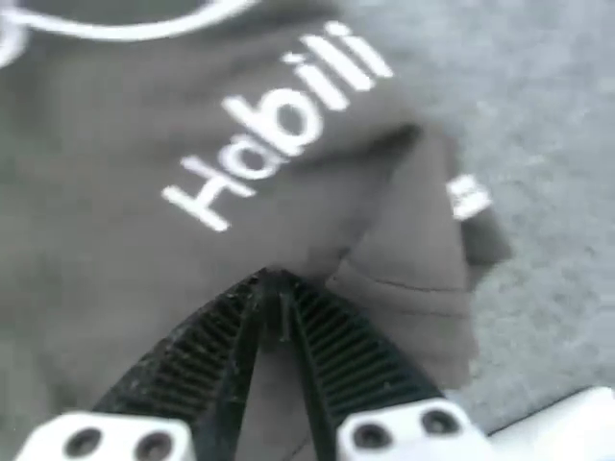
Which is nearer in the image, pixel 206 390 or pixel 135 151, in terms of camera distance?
pixel 206 390

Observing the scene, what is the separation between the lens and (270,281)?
13.2cm

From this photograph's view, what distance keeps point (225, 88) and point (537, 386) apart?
0.502 ft

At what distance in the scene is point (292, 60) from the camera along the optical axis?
0.394ft

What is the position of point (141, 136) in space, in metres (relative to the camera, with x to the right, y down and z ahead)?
(-0.049, -0.027, 0.124)

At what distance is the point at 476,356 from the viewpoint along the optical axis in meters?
0.159

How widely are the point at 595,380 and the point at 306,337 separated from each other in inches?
5.00

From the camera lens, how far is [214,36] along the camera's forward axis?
0.380 ft

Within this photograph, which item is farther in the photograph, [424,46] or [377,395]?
[424,46]

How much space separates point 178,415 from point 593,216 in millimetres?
137

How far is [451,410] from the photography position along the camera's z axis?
0.079 m

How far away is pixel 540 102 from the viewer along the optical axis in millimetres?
127

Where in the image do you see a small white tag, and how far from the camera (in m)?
[468, 197], 0.135 m

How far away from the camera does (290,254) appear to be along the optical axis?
0.455ft

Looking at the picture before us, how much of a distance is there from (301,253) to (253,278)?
1.8cm

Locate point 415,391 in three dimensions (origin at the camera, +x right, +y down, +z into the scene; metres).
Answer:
(0.020, 0.032, 0.087)

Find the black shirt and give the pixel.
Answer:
[192, 125]

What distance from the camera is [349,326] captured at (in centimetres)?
10.7
